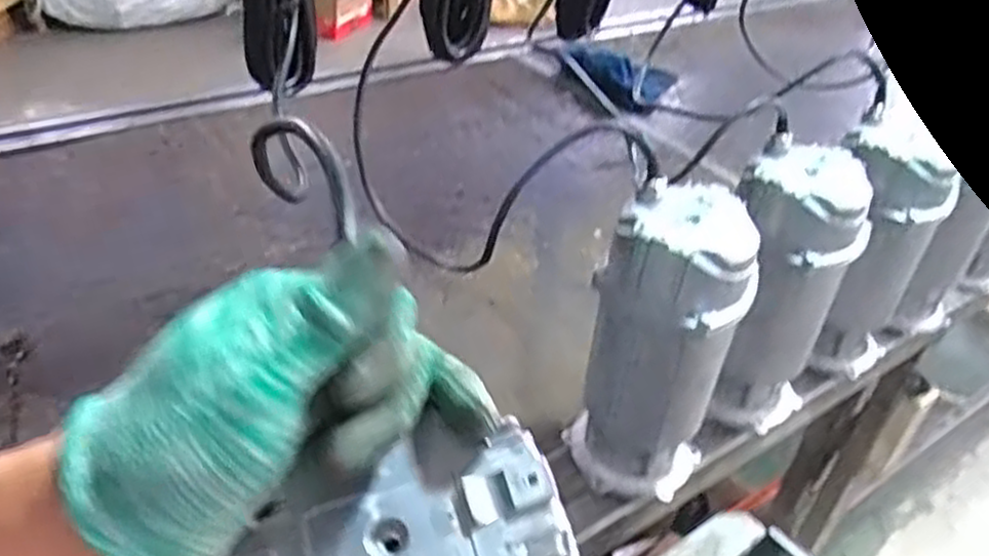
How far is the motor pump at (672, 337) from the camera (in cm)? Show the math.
Endpoints: (713, 182), (605, 493)
Real size ~ 31.5 cm
Size in pixels = sqrt((713 - 605)**2 + (493 - 182)**2) = 329 px
Focal length ~ 790 px
Distance from the camera = focal length * real size / size in pixels = 790 * 31.5 / 329 = 75.6 cm
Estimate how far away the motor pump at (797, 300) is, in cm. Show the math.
Endpoints: (803, 144), (764, 434)
Real size ~ 30.7 cm
Size in pixels = sqrt((803 - 764)**2 + (434 - 144)**2) = 293 px
Distance from the camera = focal length * real size / size in pixels = 790 * 30.7 / 293 = 82.8 cm
